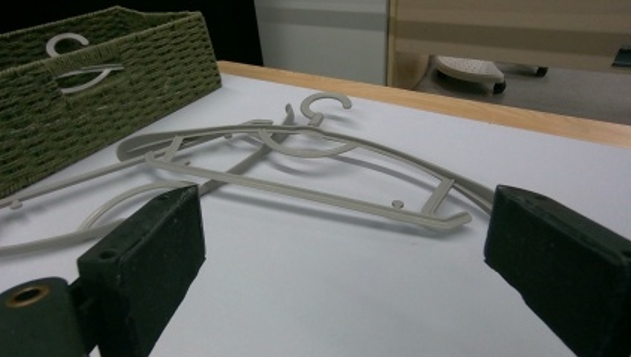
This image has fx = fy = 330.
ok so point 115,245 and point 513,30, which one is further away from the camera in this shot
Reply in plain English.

From the camera's viewpoint, the farther of point 115,245 and point 513,30 is point 513,30.

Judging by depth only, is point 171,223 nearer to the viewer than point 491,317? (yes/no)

yes

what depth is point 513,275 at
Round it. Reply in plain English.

The scene depth at point 513,275 is 8 centimetres.

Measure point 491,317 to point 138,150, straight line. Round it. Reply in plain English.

The real-world distance between point 491,317 and point 138,150 is approximately 40 centimetres.

